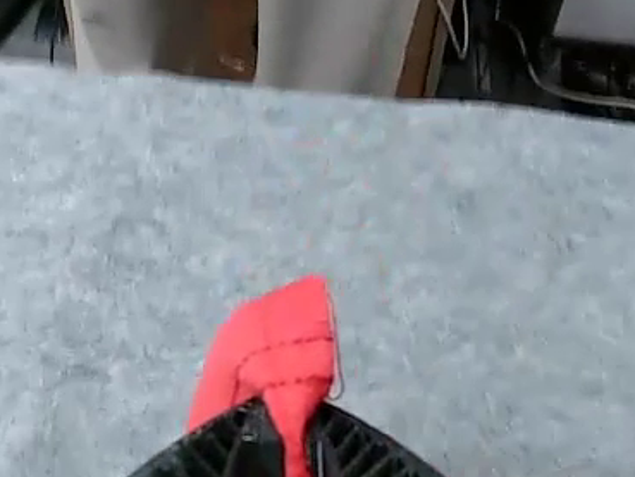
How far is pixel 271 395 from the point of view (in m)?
0.129

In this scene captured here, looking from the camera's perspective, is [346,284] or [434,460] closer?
[434,460]

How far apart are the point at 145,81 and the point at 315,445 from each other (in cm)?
32.7

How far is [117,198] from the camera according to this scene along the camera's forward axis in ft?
1.159

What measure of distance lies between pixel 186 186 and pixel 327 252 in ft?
0.248

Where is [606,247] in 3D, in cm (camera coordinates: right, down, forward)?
(12.3, 0.4, 33.5)

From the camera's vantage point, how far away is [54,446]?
0.265 meters

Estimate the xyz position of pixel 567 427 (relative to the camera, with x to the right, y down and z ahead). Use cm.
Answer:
(8.8, 6.6, 27.2)

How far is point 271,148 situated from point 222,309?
3.99 inches

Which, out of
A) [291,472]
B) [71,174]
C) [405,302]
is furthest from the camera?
[71,174]

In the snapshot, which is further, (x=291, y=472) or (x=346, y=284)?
(x=346, y=284)

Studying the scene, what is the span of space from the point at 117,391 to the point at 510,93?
1034 mm

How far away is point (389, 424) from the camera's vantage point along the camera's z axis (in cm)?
27.2

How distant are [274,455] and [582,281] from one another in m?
0.233

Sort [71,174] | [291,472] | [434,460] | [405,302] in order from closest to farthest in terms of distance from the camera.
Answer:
[291,472], [434,460], [405,302], [71,174]

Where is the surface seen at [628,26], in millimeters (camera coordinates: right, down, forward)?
(466, -315, 1198)

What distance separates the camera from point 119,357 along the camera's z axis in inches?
11.49

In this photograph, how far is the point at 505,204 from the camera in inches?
13.92

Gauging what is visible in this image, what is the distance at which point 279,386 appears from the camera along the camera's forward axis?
13.0 cm

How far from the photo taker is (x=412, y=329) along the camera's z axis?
302mm

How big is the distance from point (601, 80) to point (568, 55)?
72 mm

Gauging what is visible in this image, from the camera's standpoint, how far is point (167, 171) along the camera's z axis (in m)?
0.366
